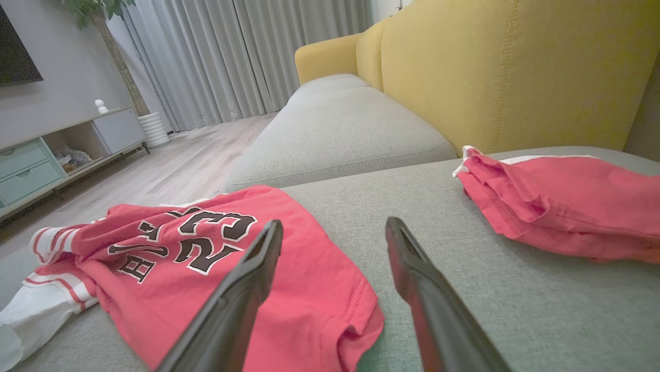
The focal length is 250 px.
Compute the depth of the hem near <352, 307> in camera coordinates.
17 centimeters from the camera.
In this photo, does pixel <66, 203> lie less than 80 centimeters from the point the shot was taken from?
no
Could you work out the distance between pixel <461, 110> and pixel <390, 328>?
Around 55 centimeters.
